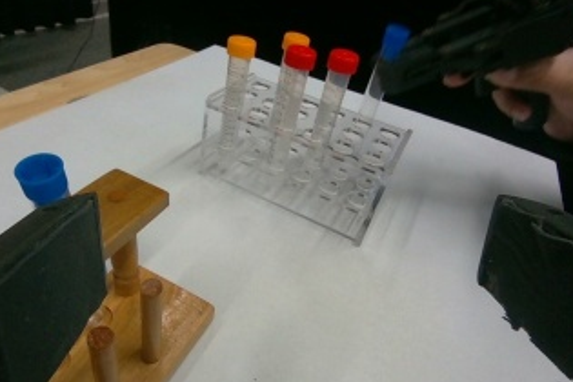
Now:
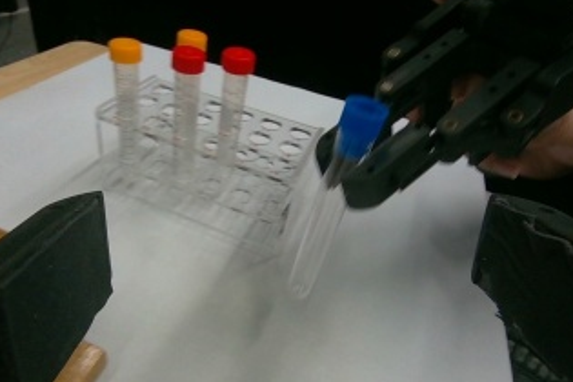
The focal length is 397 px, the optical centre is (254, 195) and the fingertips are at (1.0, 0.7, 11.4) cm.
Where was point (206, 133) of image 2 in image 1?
[302, 127]
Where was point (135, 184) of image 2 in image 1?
[229, 169]
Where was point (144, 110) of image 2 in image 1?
[247, 102]
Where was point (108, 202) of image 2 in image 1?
[195, 187]
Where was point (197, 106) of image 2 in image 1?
[299, 101]
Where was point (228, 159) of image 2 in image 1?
[320, 152]
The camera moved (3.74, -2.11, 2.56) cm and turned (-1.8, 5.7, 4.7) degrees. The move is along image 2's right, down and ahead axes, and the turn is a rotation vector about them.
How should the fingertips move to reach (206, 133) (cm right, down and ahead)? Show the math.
In image 1: (302, 127)
Lens distortion: small
Corrected for the turn = (302, 127) rotated by (1.8, -5.7, -4.7) degrees = (256, 112)
Shift in x = 256 - 206 = 50 px
Pixels from centre = 256 - 254 = 2 px
Depth = (focal length * move right - pixels from centre * move ahead) / shift = (397 * 3.74 - 2 * 2.56) / 50 = (1484.78 - 5.12) / 50 = 1479.66 / 50 = 29.6 cm
Right of the camera = (x - centre x) * depth / focal length = (206 - 254) * 29.6 / 397 = -3.6 cm
Down from the camera = (y - centre y) * depth / focal length = (133 - 195) * 29.6 / 397 = -4.6 cm
From the fingertips = (right, down, depth) - fingertips = (-3.6, -4.6, 29.6) - (1.0, 0.7, 11.4) = (-4.6, -5.3, 18.2) cm
Between the fingers? no
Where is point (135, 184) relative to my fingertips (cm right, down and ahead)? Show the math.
In image 1: (229, 169)
Lens distortion: small
Corrected for the turn = (229, 169) rotated by (1.8, -5.7, -4.7) degrees = (186, 160)
Shift in x = 186 - 135 = 51 px
Pixels from centre = 186 - 254 = -68 px
Depth = (focal length * move right - pixels from centre * move ahead) / shift = (397 * 3.74 - (-68) * 2.56) / 51 = (1484.78 - (-174.08)) / 51 = 1658.86 / 51 = 32.5 cm
Right of the camera = (x - centre x) * depth / focal length = (135 - 254) * 32.5 / 397 = -9.7 cm
Down from the camera = (y - centre y) * depth / focal length = (184 - 195) * 32.5 / 397 = -0.9 cm
From the fingertips = (right, down, depth) - fingertips = (-9.7, -0.9, 32.5) - (1.0, 0.7, 11.4) = (-10.7, -1.6, 21.1) cm
Between the fingers? no
